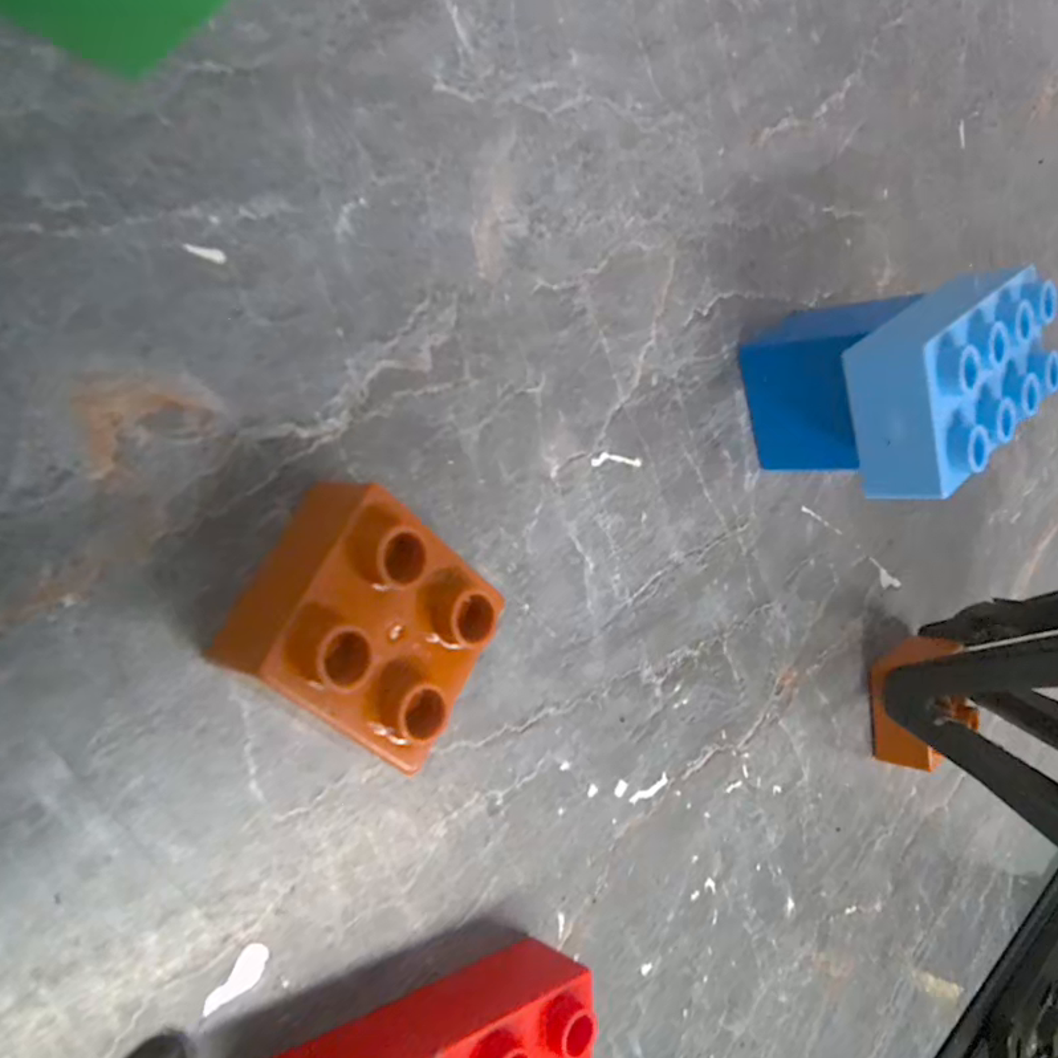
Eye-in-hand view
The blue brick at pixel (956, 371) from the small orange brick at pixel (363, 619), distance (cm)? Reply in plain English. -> Measured in 3D, the distance from the blue brick at pixel (956, 371) to the small orange brick at pixel (363, 619) is 12.6cm.
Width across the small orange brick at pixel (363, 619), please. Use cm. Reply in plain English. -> Measured across, the small orange brick at pixel (363, 619) comes to 3.5cm.
